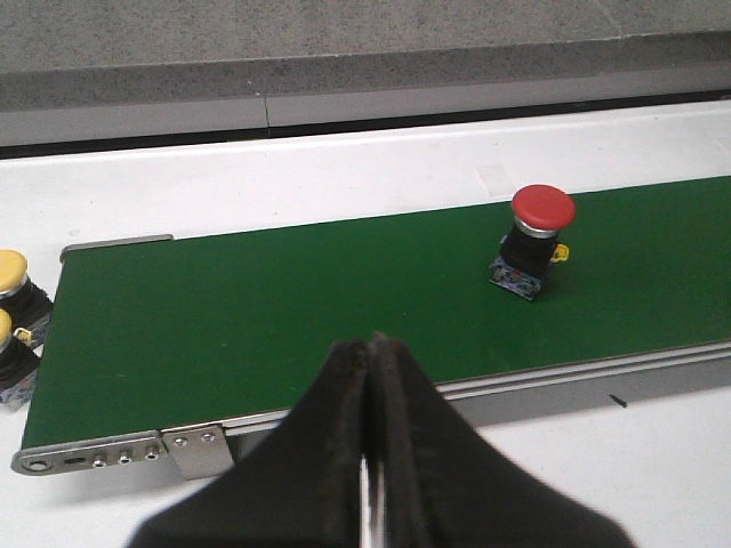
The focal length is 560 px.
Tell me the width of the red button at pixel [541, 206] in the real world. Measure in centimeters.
It measures about 3.7 cm.
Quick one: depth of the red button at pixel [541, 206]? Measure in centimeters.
Its depth is about 35.4 cm.
